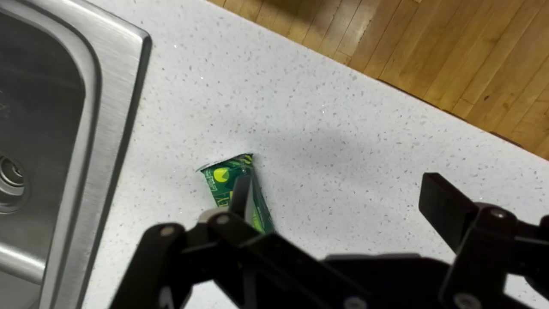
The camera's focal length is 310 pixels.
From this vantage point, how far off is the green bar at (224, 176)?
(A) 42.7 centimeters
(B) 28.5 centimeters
B
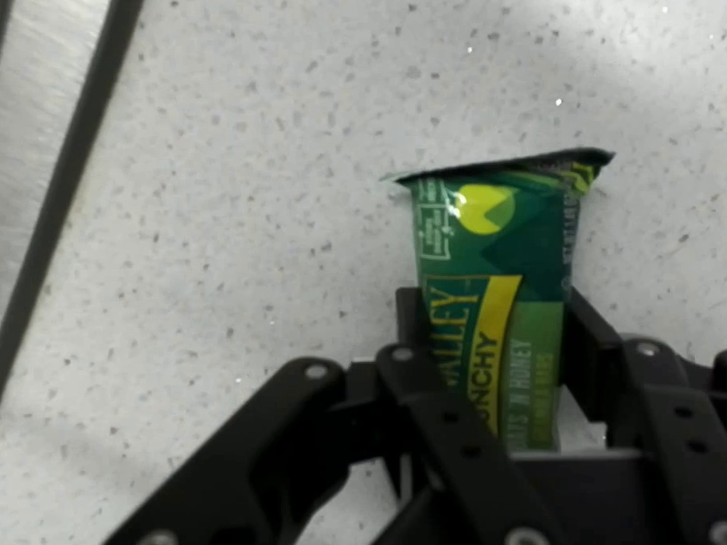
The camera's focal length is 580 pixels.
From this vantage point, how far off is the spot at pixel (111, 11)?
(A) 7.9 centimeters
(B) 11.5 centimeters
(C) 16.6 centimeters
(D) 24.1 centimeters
C
